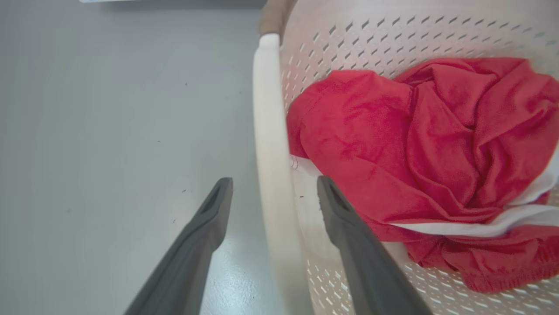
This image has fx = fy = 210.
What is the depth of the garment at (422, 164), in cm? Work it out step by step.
True size ≈ 18.7 cm
Edge pixels: (422, 64), (422, 265)
Apparent size = 265 − 64 = 201 px
Distance from the camera = focal length × true size ÷ apparent size = 210 × 18.7 ÷ 201 = 19.5 cm
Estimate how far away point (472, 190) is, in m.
0.165
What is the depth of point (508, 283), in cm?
14.5
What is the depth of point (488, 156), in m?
0.160
